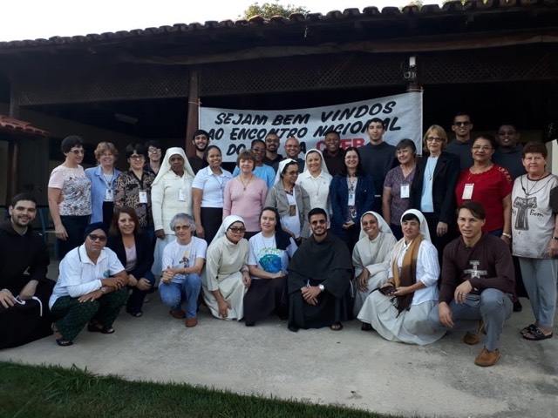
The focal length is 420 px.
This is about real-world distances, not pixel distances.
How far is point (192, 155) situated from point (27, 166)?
12.2ft

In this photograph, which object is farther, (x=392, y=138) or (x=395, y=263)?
(x=392, y=138)

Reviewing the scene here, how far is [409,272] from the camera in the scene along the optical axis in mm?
3732

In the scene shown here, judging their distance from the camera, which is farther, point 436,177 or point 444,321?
point 436,177

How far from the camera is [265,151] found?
5570 mm

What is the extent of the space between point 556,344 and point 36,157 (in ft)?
27.6

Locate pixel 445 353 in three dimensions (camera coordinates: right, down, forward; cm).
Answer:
(136, 118, 340)

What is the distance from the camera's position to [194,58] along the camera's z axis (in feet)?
19.6

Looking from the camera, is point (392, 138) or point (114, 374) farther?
point (392, 138)

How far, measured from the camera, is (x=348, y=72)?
5.71 meters

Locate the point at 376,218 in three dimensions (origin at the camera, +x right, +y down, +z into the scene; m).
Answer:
(0.98, 0.09, 4.18)

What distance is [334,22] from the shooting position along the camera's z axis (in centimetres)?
486

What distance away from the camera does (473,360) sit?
3.28m

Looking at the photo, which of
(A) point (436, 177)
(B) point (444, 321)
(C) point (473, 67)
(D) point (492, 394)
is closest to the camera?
(D) point (492, 394)

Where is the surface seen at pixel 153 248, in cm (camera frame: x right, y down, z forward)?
(-148, 47, 493)

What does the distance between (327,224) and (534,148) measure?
1941 mm

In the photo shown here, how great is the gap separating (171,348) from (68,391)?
2.92ft

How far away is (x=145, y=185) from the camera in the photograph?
4.70 meters

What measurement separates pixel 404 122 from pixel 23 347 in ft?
16.0

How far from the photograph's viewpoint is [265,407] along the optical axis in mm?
2564

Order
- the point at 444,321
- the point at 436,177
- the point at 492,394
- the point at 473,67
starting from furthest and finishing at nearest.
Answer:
the point at 473,67 → the point at 436,177 → the point at 444,321 → the point at 492,394

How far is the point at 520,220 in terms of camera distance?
3670 mm

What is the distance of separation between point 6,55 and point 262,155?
4.12 meters
